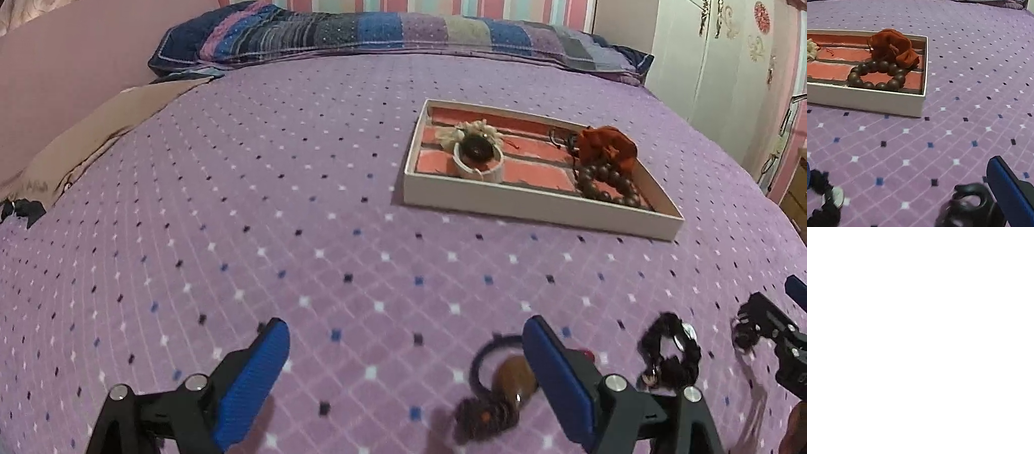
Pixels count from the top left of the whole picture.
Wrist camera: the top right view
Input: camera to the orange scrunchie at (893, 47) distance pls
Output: about 36 cm
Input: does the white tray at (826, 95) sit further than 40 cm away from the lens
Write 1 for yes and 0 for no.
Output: 0
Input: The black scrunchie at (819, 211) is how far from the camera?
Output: about 15 cm
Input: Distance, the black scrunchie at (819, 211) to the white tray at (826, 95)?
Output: about 16 cm
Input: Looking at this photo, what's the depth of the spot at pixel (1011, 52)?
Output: about 51 cm
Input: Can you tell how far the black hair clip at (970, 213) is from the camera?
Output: about 15 cm
